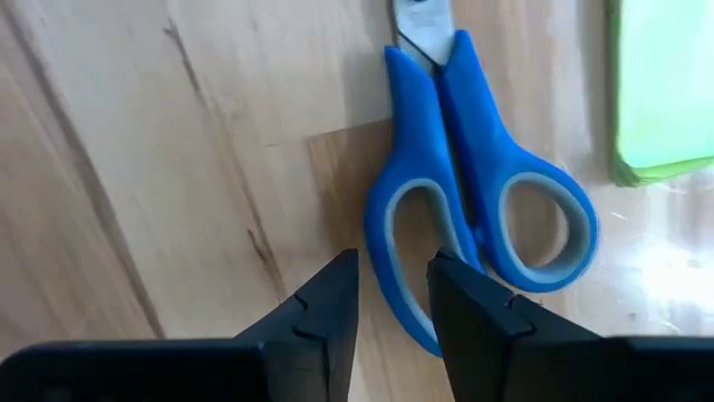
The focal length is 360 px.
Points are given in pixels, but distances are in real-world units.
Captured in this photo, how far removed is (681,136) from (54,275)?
20.6cm

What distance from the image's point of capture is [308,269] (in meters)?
0.113

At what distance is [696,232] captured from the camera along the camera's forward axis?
144 millimetres

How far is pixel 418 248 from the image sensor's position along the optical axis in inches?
4.65

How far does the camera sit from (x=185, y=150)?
0.098 meters

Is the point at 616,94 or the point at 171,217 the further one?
the point at 616,94

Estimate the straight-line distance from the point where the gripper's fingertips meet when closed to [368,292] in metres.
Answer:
0.017

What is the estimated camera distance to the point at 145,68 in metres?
0.092

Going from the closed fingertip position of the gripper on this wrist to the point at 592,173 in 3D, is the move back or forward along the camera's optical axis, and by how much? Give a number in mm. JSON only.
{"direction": "forward", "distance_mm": 18}

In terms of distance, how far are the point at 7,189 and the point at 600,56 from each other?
176 millimetres

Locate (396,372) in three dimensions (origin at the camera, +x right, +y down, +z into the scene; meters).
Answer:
(0.012, 0.060, 0.129)

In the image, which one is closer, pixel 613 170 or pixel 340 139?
pixel 340 139

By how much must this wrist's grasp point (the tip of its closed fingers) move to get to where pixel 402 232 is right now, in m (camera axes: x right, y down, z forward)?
(0.002, -0.009, 0.006)

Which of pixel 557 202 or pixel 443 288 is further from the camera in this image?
pixel 557 202

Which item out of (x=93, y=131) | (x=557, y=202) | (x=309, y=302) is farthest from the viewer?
(x=557, y=202)

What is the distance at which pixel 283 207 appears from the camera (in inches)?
4.23

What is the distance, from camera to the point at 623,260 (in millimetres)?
140

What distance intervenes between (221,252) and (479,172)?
0.260 ft

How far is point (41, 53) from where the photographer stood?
0.087 meters

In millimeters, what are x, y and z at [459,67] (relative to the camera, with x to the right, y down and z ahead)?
(27, -38, 102)

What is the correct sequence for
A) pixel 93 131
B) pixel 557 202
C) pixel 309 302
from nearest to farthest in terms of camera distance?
1. pixel 309 302
2. pixel 93 131
3. pixel 557 202

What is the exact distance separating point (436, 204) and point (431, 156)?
0.56 inches

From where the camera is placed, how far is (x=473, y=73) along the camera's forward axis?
103 mm

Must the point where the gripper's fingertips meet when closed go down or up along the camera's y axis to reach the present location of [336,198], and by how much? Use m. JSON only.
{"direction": "up", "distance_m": 0.020}

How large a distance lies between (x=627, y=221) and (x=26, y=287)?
0.195 m

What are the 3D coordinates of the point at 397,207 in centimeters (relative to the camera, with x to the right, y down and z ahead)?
(1.0, 0.1, 11.3)
